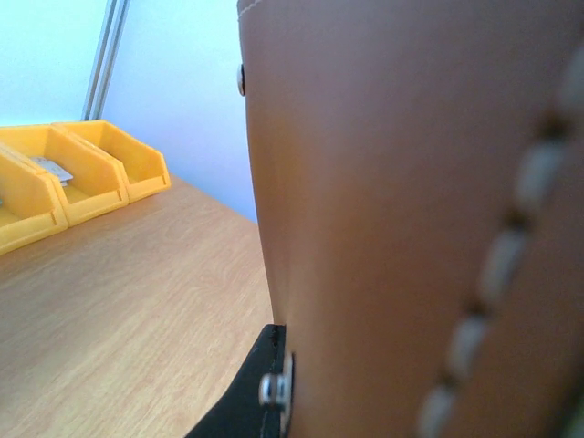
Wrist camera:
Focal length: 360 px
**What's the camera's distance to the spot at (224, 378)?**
421 mm.

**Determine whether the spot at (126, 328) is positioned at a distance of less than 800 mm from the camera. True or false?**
True.

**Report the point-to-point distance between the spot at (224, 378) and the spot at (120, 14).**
761 mm.

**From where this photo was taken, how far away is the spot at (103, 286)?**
455 mm.

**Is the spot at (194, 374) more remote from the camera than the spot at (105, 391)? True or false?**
True.

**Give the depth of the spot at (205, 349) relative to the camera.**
445 mm.

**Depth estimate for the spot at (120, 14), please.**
755 mm.

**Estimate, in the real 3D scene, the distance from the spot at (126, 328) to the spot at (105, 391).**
80 mm.

